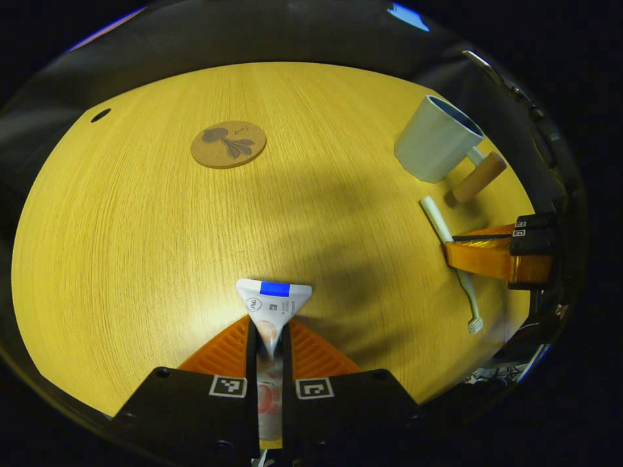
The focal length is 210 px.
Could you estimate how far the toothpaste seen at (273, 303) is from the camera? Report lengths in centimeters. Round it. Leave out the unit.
13
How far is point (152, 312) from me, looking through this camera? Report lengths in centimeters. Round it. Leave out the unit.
12
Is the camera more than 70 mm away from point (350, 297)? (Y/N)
Y
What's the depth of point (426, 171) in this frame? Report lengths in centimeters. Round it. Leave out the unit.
21
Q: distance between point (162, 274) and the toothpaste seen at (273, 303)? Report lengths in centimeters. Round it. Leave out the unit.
9
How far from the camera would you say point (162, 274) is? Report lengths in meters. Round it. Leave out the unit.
0.13
